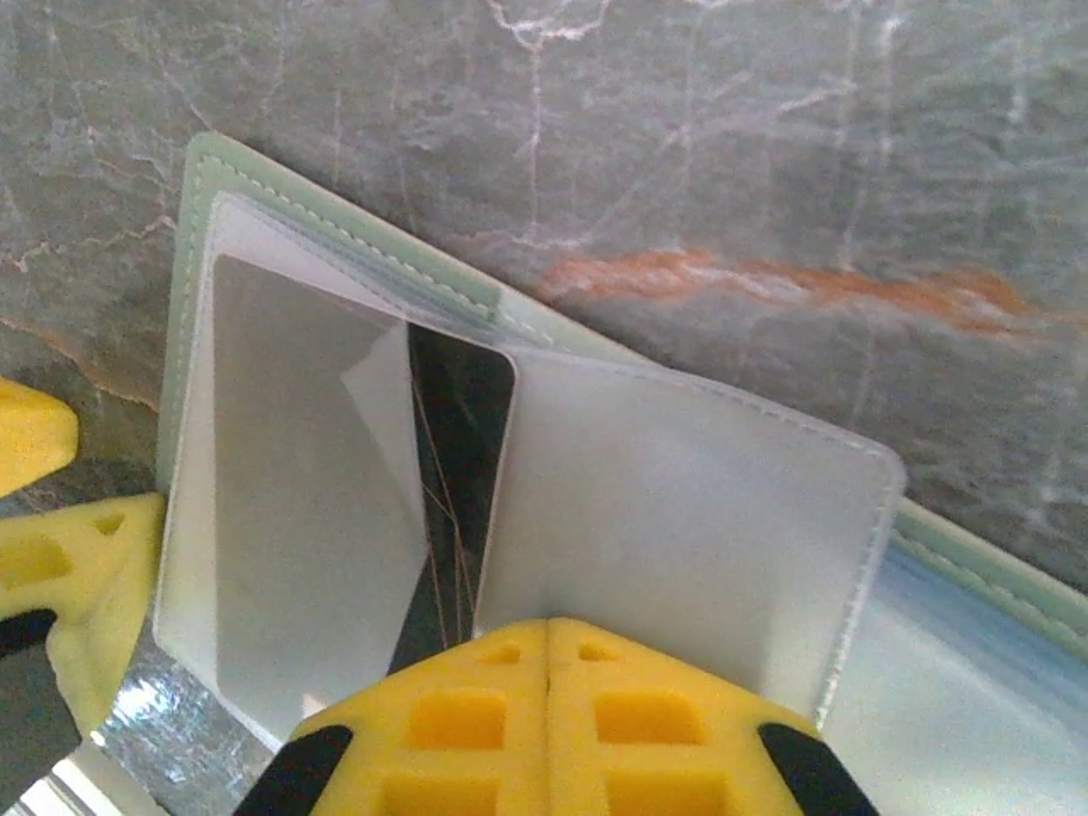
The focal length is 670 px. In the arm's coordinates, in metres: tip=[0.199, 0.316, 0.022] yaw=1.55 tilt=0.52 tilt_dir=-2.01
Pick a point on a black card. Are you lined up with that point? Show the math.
Black card: pixel (456, 461)
Where the gripper would land: (561, 642)
Error right in the image ≈ -0.018 m
Error up in the image ≈ 0.025 m
Image right, in the arm's axes = (cos(yaw), sin(yaw)) = (cos(1.55), sin(1.55)) = (0.021, 1.000)
Image up, in the arm's axes = (-sin(yaw), cos(yaw)) = (-1.000, 0.021)
Move = error right × image right + error up × image up = -0.018 × (0.021, 1.000) + 0.025 × (-1.000, 0.021) = (-0.025, -0.017) m
Goal = tip + move = (0.199, 0.316) + (-0.025, -0.017) = (0.174, 0.299) m
Length of the move = √((-0.025)² + (-0.017)²) = 0.030 m
Lined up (within 0.02 m)? 0.030 ≥ 0.02, so no
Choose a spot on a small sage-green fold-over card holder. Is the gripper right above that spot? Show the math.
Small sage-green fold-over card holder: pixel (181, 255)
Where the gripper would land: (561, 642)
Error right in the image ≈ -0.074 m
Error up in the image ≈ 0.053 m
Image right, in the arm's axes = (cos(yaw), sin(yaw)) = (cos(1.55), sin(1.55)) = (0.021, 1.000)
Image up, in the arm's axes = (-sin(yaw), cos(yaw)) = (-1.000, 0.021)
Move = error right × image right + error up × image up = -0.074 × (0.021, 1.000) + 0.053 × (-1.000, 0.021) = (-0.055, -0.073) m
Goal = tip + move = (0.199, 0.316) + (-0.055, -0.073) = (0.144, 0.243) m
Length of the move = √((-0.055)² + (-0.073)²) = 0.091 m
Lined up (within 0.02 m)? 0.091 ≥ 0.02, so no
